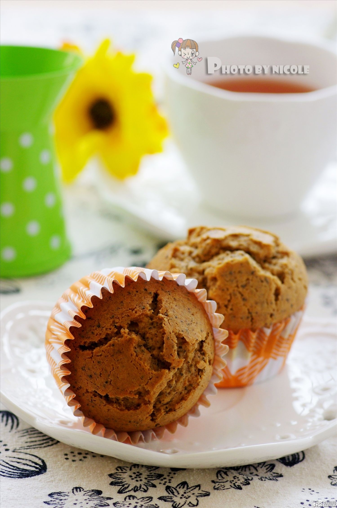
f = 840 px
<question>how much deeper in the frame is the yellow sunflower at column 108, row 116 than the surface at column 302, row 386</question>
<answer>From the viewpoint, the yellow sunflower at column 108, row 116 is farther than the surface at column 302, row 386 by approximately 16.8 cm.</answer>
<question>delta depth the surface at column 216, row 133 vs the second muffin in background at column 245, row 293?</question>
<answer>The surface at column 216, row 133 sits deeper in the scene than the second muffin in background at column 245, row 293, by 10.1 cm.</answer>
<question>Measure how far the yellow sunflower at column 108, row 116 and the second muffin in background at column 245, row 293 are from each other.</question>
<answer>The estimated distance from the second muffin in background at column 245, row 293 to the yellow sunflower at column 108, row 116 is 21.6 cm.</answer>
